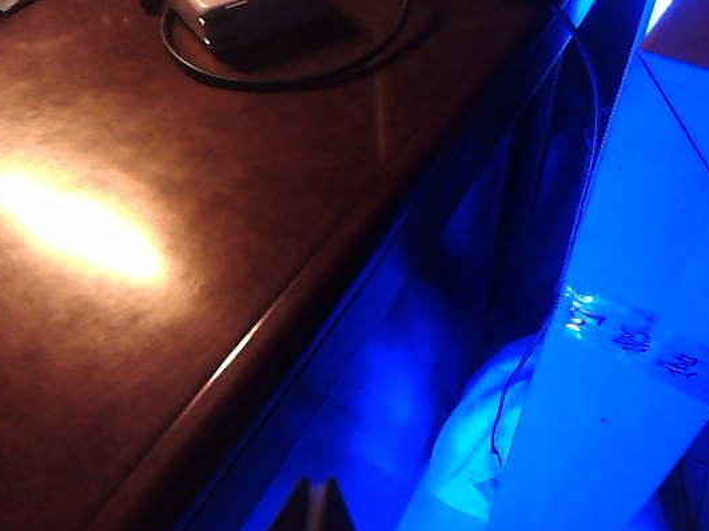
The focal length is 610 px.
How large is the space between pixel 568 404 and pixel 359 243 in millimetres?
301

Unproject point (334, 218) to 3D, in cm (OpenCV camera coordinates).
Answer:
(-0.9, -2.0, 25.8)

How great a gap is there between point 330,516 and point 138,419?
5.06 inches

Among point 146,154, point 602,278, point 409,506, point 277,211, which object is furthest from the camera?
point 409,506

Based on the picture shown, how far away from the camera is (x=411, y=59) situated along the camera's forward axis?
1.131 feet

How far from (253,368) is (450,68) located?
212 millimetres

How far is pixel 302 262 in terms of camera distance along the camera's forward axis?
0.241 meters

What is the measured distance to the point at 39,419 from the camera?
0.653 feet

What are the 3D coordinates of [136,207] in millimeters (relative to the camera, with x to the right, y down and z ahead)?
(-95, -25, 269)

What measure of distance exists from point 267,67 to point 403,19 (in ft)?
0.292

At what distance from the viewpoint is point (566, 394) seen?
18.31 inches

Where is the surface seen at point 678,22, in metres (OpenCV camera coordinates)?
(0.159, -0.120, 0.292)

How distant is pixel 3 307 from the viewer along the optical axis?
0.764 feet

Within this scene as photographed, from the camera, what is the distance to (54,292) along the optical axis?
0.237 m

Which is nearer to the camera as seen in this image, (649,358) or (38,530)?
(38,530)

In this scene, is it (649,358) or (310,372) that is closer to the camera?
(310,372)

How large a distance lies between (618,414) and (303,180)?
0.315 metres

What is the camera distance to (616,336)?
396 millimetres

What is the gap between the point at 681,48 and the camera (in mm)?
275

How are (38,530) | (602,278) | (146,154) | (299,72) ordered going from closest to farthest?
(38,530) < (146,154) < (299,72) < (602,278)

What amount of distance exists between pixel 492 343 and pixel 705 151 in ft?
2.706

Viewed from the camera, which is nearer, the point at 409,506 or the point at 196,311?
the point at 196,311

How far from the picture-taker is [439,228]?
316 mm
